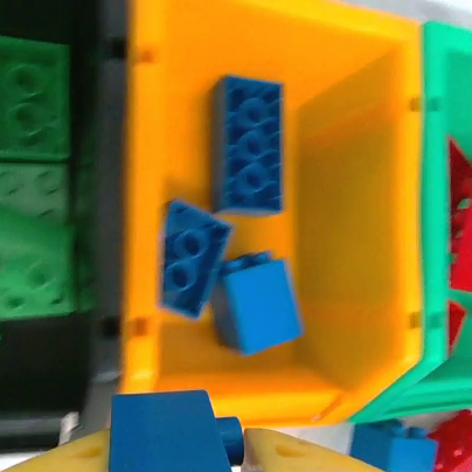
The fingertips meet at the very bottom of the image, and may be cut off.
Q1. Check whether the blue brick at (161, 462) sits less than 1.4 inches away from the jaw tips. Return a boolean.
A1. true

